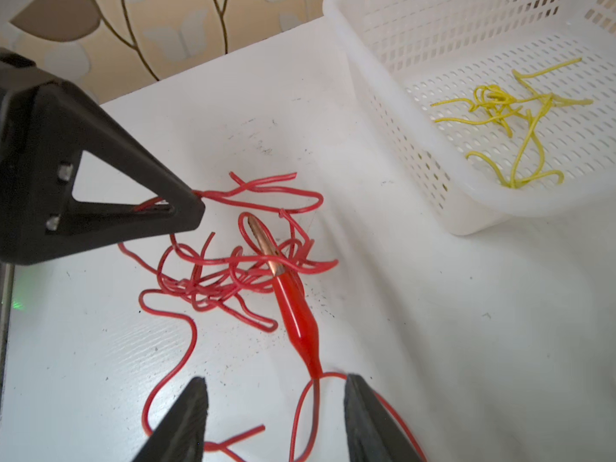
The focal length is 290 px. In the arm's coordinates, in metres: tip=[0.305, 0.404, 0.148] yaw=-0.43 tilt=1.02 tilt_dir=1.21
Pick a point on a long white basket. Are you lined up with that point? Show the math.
Long white basket: pixel (435, 36)
Going straight down, the gripper lands at: (292, 405)
Offset right in the picture: about 0.175 m
Offset up in the picture: about 0.334 m
Picture right, in the arm's axes = (cos(yaw), sin(yaw)) = (cos(-0.43), sin(-0.43)) = (0.909, -0.417)
Picture up, in the arm's axes = (-sin(yaw), cos(yaw)) = (0.417, 0.909)
Move = offset right * picture right + offset up * picture up = 0.175 * (0.909, -0.417) + 0.334 * (0.417, 0.909) = (0.298, 0.231) m
Goal = tip + move = (0.305, 0.404) + (0.298, 0.231) = (0.603, 0.635) m
Distance to move = sqrt(0.298^2 + 0.231^2) = 0.377 m
Lined up (within 0.02 m)? 0.377 >= 0.02, so no
